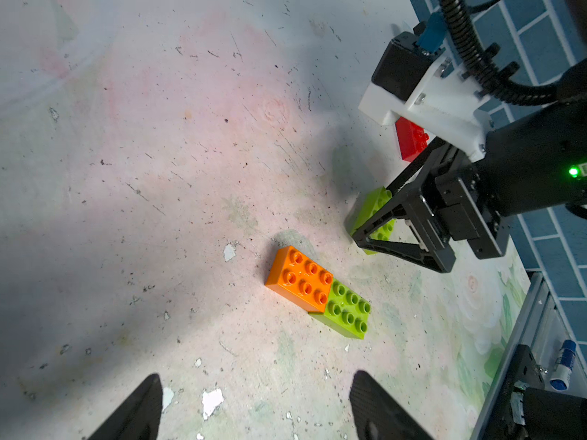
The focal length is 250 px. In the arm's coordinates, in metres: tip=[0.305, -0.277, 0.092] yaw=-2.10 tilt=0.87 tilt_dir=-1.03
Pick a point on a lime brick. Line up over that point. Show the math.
Lime brick: pixel (347, 310)
Going straight down, the gripper lands at: (197, 347)
Offset right in the image: about 0.119 m
Offset up in the image: about 0.020 m
Image right, in the arm's axes = (cos(yaw), sin(yaw)) = (cos(-2.10), sin(-2.10)) = (-0.505, -0.863)
Image up, in the arm's axes = (-sin(yaw), cos(yaw)) = (0.863, -0.505)
Move = offset right * image right + offset up * image up = 0.119 * (-0.505, -0.863) + 0.020 * (0.863, -0.505) = (-0.043, -0.113) m
New position = tip + move = (0.305, -0.277) + (-0.043, -0.113) = (0.262, -0.390) m
Length of the move = sqrt((-0.043)^2 + (-0.113)^2) = 0.121 m
Lined up already (within 0.02 m)? 0.121 >= 0.02, so no
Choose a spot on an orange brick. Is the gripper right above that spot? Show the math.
Orange brick: pixel (298, 278)
Going straight down, the gripper lands at: (197, 347)
Offset right in the image: about 0.068 m
Offset up in the image: about 0.042 m
Image right, in the arm's axes = (cos(yaw), sin(yaw)) = (cos(-2.10), sin(-2.10)) = (-0.505, -0.863)
Image up, in the arm's axes = (-sin(yaw), cos(yaw)) = (0.863, -0.505)
Move = offset right * image right + offset up * image up = 0.068 * (-0.505, -0.863) + 0.042 * (0.863, -0.505) = (0.002, -0.080) m
New position = tip + move = (0.305, -0.277) + (0.002, -0.080) = (0.307, -0.357) m
Length of the move = sqrt(0.002^2 + (-0.080)^2) = 0.080 m
Lined up (within 0.02 m)? 0.080 >= 0.02, so no
